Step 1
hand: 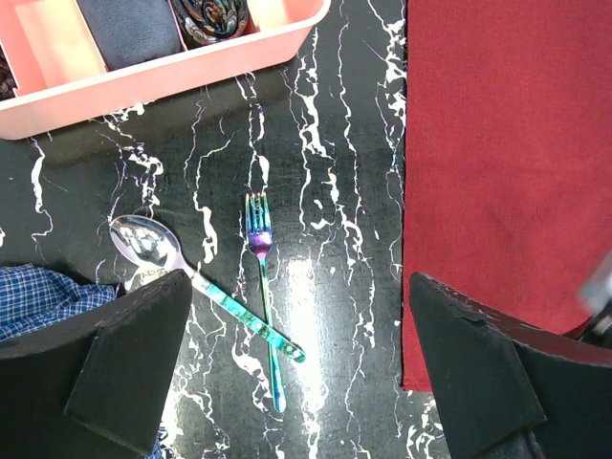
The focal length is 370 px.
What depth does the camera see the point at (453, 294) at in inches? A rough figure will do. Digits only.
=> 5
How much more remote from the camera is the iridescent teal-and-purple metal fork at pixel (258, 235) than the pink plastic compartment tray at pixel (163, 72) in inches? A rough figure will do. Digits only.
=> 3
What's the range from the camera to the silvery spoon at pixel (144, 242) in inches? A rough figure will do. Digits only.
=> 12
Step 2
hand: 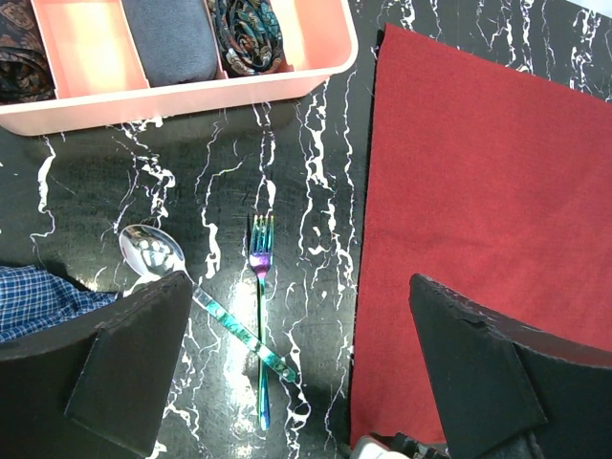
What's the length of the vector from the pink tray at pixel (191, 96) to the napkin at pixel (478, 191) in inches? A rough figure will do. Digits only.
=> 14
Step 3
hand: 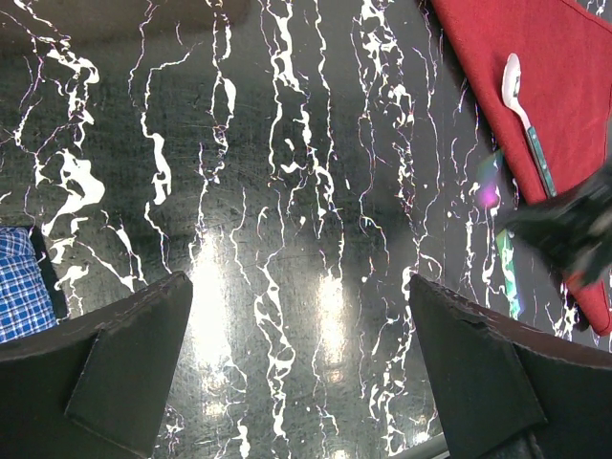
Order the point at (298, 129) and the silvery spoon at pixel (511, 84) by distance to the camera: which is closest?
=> point at (298, 129)
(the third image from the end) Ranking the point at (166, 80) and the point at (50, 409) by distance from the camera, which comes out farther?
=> point at (166, 80)
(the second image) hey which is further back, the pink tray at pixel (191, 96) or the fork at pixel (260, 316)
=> fork
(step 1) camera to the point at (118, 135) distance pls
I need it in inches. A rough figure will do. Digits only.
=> 13
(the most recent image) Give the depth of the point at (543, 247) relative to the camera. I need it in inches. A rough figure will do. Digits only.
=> 13
